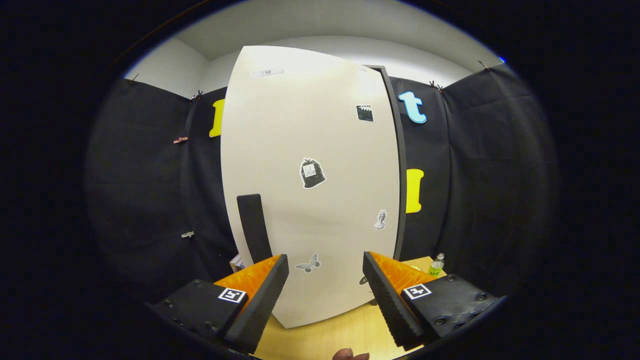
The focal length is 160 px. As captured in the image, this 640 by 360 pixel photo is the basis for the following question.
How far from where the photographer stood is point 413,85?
2.600 ft

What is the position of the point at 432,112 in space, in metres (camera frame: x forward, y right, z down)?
(0.804, 0.723, -0.567)

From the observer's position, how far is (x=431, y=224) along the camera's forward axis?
3.002 ft

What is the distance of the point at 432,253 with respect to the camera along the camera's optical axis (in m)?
0.943

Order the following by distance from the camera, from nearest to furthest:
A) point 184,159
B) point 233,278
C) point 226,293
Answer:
point 226,293, point 233,278, point 184,159

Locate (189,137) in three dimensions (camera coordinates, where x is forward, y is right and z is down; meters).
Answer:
(0.808, -0.934, -0.391)

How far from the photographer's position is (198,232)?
2.701 feet

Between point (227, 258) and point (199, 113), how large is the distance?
1.189 meters

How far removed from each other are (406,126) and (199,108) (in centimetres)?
144.6

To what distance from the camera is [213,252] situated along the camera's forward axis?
0.847 meters

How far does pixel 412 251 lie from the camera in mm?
957

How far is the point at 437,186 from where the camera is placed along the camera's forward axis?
874 mm

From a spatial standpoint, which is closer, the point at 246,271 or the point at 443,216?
the point at 246,271

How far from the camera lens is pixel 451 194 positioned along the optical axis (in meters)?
0.846

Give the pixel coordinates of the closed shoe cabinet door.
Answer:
[310,190]

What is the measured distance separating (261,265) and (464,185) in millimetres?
1150

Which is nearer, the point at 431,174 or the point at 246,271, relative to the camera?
the point at 246,271

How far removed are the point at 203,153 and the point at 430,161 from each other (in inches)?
56.98
